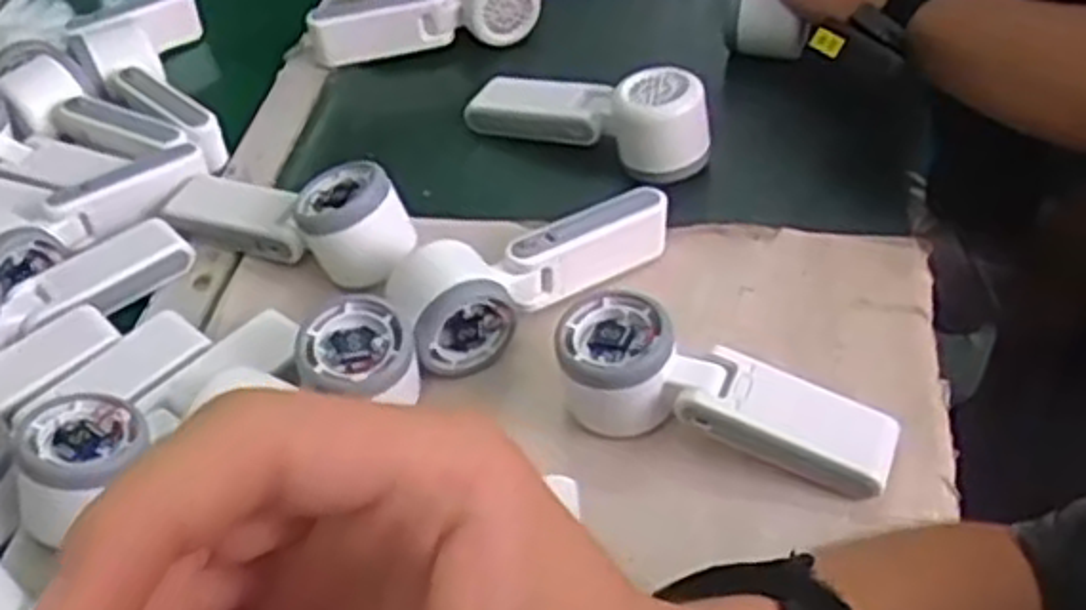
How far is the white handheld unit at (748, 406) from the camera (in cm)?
54.6
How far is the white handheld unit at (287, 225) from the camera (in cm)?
66.9
